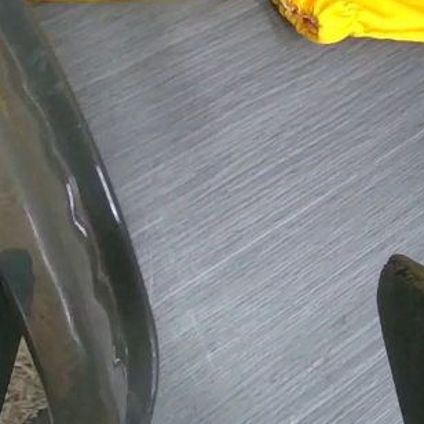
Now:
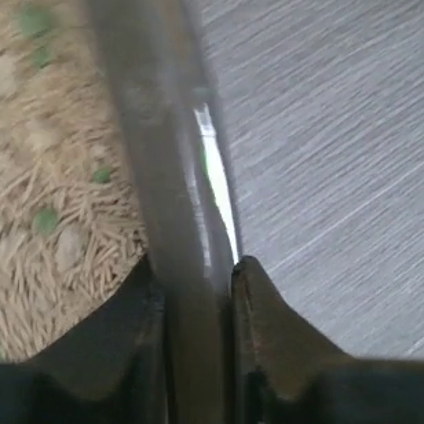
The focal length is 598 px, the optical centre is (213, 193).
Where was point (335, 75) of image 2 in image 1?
[241, 117]
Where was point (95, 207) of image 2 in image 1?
hidden
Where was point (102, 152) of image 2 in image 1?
hidden
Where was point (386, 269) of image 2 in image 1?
[286, 292]
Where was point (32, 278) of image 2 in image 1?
out of view
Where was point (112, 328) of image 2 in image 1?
on the gripper
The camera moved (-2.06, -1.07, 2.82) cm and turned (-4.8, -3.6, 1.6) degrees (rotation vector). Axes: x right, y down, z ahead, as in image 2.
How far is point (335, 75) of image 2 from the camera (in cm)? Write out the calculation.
Same point in image 1: (241, 117)
Lens distortion: small
Corrected for the turn = (241, 117) rotated by (4.8, 3.6, -1.6) degrees = (277, 64)
Disparity in x = 277 - 335 = -58 px
Pixels from centre = 277 - 213 = 64 px
Depth = (focal length * move right - pixels from centre * move ahead) / disparity = (598 * (-2.06) - 64 * 2.82) / (-58) = (-1231.88 - 180.48) / (-58) = -1412.36 / (-58) = 24.4 cm
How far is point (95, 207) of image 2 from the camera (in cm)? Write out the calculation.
Same point in image 1: hidden, so can't triangulate
Estimated depth ≈ 18.9 cm
